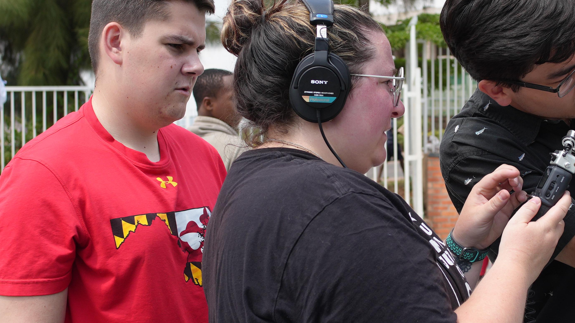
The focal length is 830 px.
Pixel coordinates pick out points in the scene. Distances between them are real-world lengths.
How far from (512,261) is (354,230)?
0.86ft

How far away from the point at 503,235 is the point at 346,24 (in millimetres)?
444

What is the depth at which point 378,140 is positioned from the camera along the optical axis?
141cm

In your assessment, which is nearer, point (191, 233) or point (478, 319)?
point (478, 319)

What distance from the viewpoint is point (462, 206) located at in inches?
64.5

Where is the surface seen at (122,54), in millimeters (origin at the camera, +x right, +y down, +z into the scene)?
(-372, -245, 1951)

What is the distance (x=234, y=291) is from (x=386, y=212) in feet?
0.80

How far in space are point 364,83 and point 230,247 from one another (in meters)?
0.36

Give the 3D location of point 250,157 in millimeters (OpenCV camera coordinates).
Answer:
(-58, -6, 1343)

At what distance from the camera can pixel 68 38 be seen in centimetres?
1494

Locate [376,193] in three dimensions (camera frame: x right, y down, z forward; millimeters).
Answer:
(130, 46, 1196)

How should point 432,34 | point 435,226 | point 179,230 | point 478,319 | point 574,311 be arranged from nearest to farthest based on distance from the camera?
point 478,319
point 574,311
point 179,230
point 435,226
point 432,34

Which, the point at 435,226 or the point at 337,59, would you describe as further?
the point at 435,226

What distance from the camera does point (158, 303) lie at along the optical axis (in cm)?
181

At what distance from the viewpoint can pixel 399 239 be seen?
113 cm

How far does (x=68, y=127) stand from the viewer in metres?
1.91

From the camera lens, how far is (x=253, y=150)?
1.36 metres

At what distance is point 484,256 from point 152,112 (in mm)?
818

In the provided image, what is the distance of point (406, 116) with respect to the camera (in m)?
11.2

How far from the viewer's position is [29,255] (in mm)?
1698

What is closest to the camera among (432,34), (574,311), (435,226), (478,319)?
(478,319)

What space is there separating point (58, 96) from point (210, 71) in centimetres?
833

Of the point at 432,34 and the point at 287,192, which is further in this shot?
the point at 432,34
